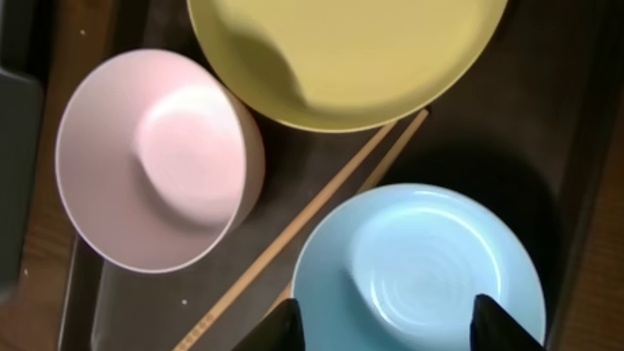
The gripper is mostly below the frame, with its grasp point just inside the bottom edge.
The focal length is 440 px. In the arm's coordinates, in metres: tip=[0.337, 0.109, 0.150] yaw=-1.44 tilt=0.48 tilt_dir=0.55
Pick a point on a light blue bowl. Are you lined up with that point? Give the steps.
Light blue bowl: at (411, 250)
Spot straight below the gripper: (437, 239)
Gap right in the image ≈ -0.015 m
Gap up in the image ≈ -0.007 m
Image right, in the arm's axes = (cos(yaw), sin(yaw)) = (cos(-1.44), sin(-1.44)) = (0.130, -0.991)
Image up, in the arm's axes = (-sin(yaw), cos(yaw)) = (0.991, 0.130)
Move = gap right × image right + gap up × image up = -0.015 × (0.130, -0.991) + (-0.007) × (0.991, 0.130) = (-0.009, 0.014) m
Target = tip + move = (0.337, 0.109) + (-0.009, 0.014) = (0.328, 0.123) m
Length of the move = √((-0.009)² + 0.014²) = 0.017 m
Lined up (within 0.02 m)? 0.017 < 0.02, so yes
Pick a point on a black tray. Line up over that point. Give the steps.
Black tray: at (510, 141)
Spot straight below the gripper: (437, 239)
Gap right in the image ≈ 0.038 m
Gap up in the image ≈ 0.054 m
Image right, in the arm's axes = (cos(yaw), sin(yaw)) = (cos(-1.44), sin(-1.44)) = (0.130, -0.991)
Image up, in the arm's axes = (-sin(yaw), cos(yaw)) = (0.991, 0.130)
Move = gap right × image right + gap up × image up = 0.038 × (0.130, -0.991) + 0.054 × (0.991, 0.130) = (0.058, -0.031) m
Target = tip + move = (0.337, 0.109) + (0.058, -0.031) = (0.395, 0.078) m
Length of the move = √(0.058² + (-0.031)²) = 0.066 m
Lined up to begin with (within 0.02 m)? 0.066 ≥ 0.02, so no
